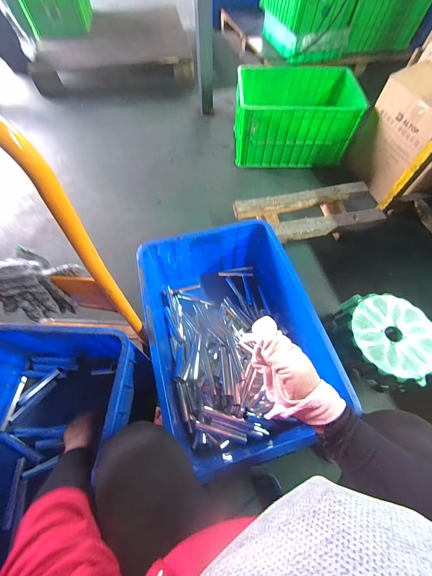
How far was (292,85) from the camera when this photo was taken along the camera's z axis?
1.375 m

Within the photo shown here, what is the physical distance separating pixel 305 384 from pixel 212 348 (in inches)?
16.35

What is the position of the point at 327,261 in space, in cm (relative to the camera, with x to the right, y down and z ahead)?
(57.2, -13.7, 122.2)

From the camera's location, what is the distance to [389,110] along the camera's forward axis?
108.5 cm

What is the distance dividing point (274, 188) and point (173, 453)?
1.288m

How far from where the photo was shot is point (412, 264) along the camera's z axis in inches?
43.14

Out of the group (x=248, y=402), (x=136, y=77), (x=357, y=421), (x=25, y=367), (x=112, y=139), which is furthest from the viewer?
(x=136, y=77)

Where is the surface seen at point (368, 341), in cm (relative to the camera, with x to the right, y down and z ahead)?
(45.5, 15.8, 70.6)

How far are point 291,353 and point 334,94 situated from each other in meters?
1.726

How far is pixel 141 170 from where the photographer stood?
1471 millimetres

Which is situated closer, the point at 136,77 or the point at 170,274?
the point at 170,274

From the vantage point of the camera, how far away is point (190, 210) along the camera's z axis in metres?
1.273

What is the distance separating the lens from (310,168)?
56.37 inches

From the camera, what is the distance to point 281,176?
55.31 inches

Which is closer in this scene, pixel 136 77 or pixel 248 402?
pixel 248 402

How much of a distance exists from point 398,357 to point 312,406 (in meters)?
0.525

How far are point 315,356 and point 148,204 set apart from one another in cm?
114.2

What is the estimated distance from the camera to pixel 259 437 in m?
0.629

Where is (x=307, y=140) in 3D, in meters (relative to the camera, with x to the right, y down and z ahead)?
(0.496, -0.800, 1.284)

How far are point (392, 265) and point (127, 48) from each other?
2.508 meters

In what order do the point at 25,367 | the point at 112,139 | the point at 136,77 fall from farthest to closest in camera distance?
the point at 136,77 → the point at 112,139 → the point at 25,367

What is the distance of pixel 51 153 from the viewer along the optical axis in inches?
60.28

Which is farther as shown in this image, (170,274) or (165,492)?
(170,274)
